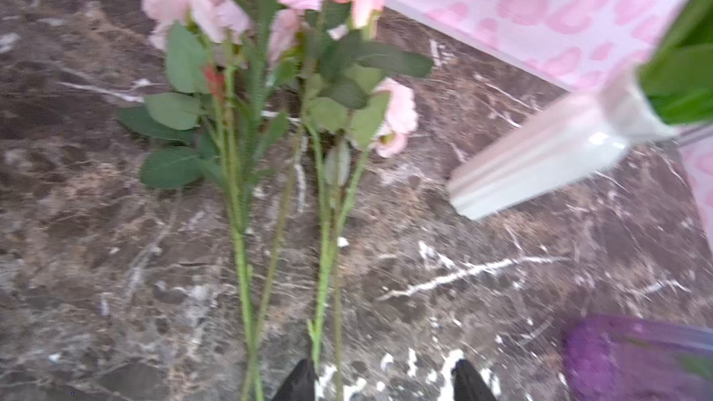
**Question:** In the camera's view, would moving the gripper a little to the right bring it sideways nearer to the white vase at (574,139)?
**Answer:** yes

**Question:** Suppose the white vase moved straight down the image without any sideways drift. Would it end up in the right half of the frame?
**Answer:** yes

